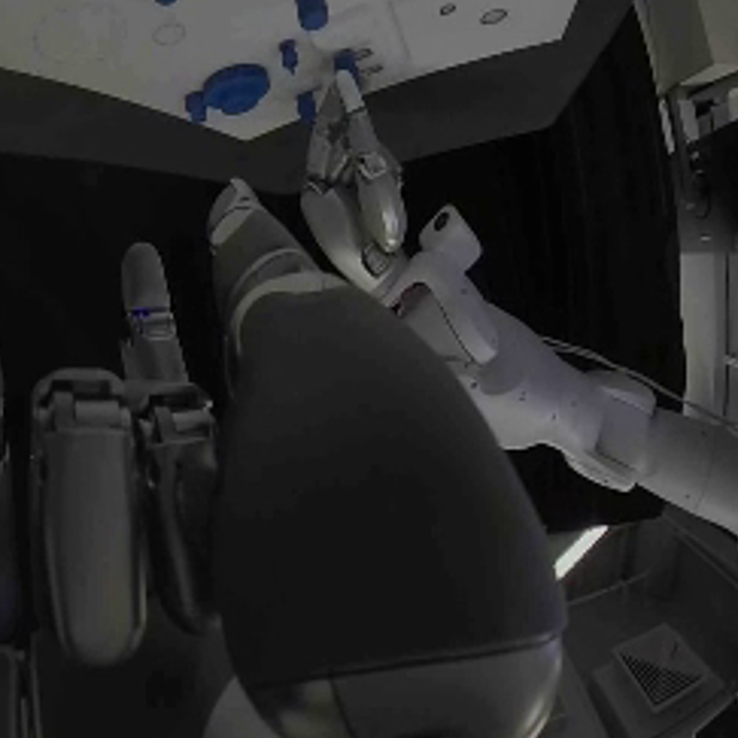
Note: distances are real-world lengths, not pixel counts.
Straight-line distance, pixel <454, 107> to pixel <62, 104>: 49 centimeters.
Out of pixel <454, 107> and pixel <162, 126>, closest to the camera is pixel <162, 126>.
From pixel <542, 19> to pixel <390, 71> it is 15 centimeters.
Taking depth into account, pixel <162, 126> and pixel <311, 92> are 16 centimeters apart.
Given pixel <390, 71> and pixel <119, 19>, the farther one from the lens is pixel <390, 71>.
Measured from the camera, the farther of pixel <62, 104> and pixel <542, 19> is pixel <542, 19>.
From the lens, pixel <311, 92> is about 39 centimeters away.
